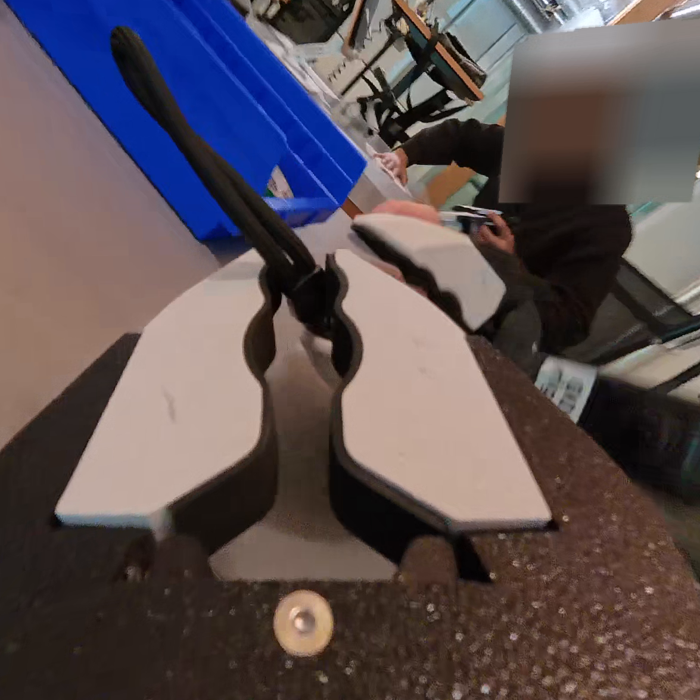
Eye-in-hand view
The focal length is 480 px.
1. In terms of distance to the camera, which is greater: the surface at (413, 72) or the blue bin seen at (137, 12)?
The surface at (413, 72)
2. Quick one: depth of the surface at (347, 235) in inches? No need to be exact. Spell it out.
Twenty-five inches
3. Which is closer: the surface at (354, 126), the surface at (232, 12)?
The surface at (232, 12)
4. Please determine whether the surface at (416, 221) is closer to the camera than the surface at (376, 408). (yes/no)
No
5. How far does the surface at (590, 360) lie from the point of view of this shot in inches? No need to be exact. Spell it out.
Fifty-six inches
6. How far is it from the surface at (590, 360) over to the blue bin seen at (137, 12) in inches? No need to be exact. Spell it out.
Fifty-six inches
